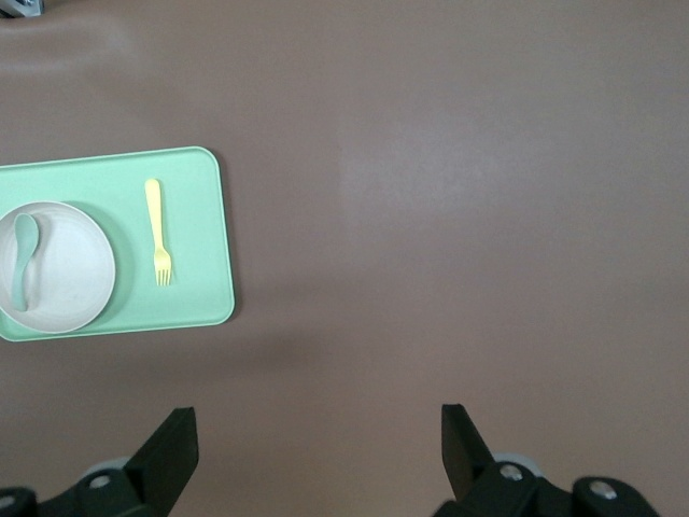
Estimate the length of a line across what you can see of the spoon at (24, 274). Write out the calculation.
True span ≈ 14.4 cm
Edges: (23, 310), (26, 215)
Span in the image = √((26 - 23)² + (310 - 215)²) = 95 px
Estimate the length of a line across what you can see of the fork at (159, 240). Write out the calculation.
True span ≈ 15.9 cm
Edges: (152, 178), (165, 284)
Span in the image = √((165 - 152)² + (284 - 178)²) = 107 px
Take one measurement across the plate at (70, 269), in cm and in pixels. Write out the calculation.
True span ≈ 19.6 cm
Edges: (57, 203), (57, 333)
Span in the image = 333 - 203 = 130 px
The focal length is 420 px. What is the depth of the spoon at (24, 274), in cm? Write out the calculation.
Distance = focal length × true span / span in the image = 420 × 14.4 / 95 = 63.7 cm
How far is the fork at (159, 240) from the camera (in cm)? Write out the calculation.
Distance = focal length × true span / span in the image = 420 × 15.9 / 107 = 62.4 cm
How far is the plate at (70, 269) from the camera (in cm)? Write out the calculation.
Distance = focal length × true span / span in the image = 420 × 19.6 / 130 = 63.3 cm
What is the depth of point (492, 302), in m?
0.616
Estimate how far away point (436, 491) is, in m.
0.646
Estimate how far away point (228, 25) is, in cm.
59.2
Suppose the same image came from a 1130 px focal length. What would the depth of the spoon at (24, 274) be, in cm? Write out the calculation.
Distance = focal length × true span / span in the image = 1130 × 14.4 / 95 = 171.3 cm
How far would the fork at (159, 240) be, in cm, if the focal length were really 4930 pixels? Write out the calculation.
Distance = focal length × true span / span in the image = 4930 × 15.9 / 107 = 732.6 cm
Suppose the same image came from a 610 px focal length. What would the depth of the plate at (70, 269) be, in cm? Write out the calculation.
Distance = focal length × true span / span in the image = 610 × 19.6 / 130 = 92.0 cm
